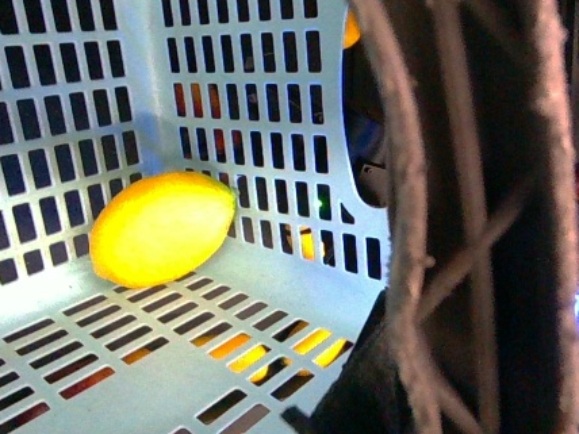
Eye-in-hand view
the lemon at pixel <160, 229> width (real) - 3in
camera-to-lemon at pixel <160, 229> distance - 12in
